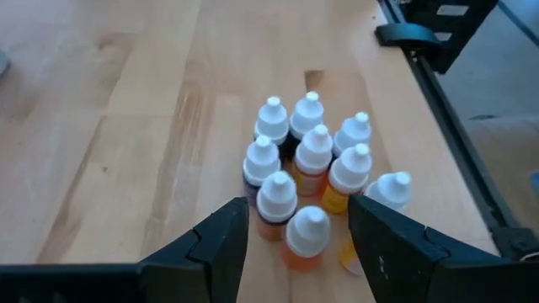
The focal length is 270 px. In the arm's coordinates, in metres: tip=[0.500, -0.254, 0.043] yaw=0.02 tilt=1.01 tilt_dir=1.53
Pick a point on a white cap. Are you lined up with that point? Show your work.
White cap: at (307, 114)
Spot straight below the gripper: (295, 205)
Error right in the image: about 0.008 m
Error up in the image: about 0.046 m
Image right, in the arm's axes = (cos(yaw), sin(yaw)) = (cos(0.02), sin(0.02)) = (1.000, 0.020)
Image up, in the arm's axes = (-sin(yaw), cos(yaw)) = (-0.020, 1.000)
Move = error right * image right + error up * image up = 0.008 * (1.000, 0.020) + 0.046 * (-0.020, 1.000) = (0.007, 0.046) m
Target = tip + move = (0.500, -0.254) + (0.007, 0.046) = (0.507, -0.208) m
Length of the move = sqrt(0.007^2 + 0.046^2) = 0.047 m
Lined up (within 0.02 m)? 0.047 >= 0.02, so no
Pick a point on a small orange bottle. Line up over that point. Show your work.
Small orange bottle: at (307, 227)
Spot straight below the gripper: (295, 205)
Error right in the image: about 0.004 m
Error up in the image: about -0.011 m
Image right, in the arm's axes = (cos(yaw), sin(yaw)) = (cos(0.02), sin(0.02)) = (1.000, 0.020)
Image up, in the arm's axes = (-sin(yaw), cos(yaw)) = (-0.020, 1.000)
Move = error right * image right + error up * image up = 0.004 * (1.000, 0.020) + (-0.011) * (-0.020, 1.000) = (0.004, -0.011) m
Target = tip + move = (0.500, -0.254) + (0.004, -0.011) = (0.504, -0.265) m
Length of the move = sqrt(0.004^2 + (-0.011)^2) = 0.012 m
Lined up already (within 0.02 m)? 0.012 < 0.02, so yes
